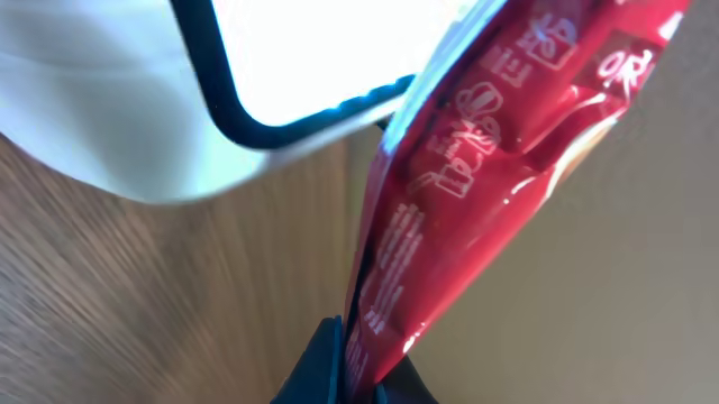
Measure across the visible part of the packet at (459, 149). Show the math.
Actual span ≈ 2.8 cm
Endpoints: (406, 102), (532, 214)
Apparent span = sqrt((532 - 406)^2 + (214 - 102)^2) = 169 px
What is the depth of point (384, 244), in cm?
6.4
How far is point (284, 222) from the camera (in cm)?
23.3
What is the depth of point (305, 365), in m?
0.067
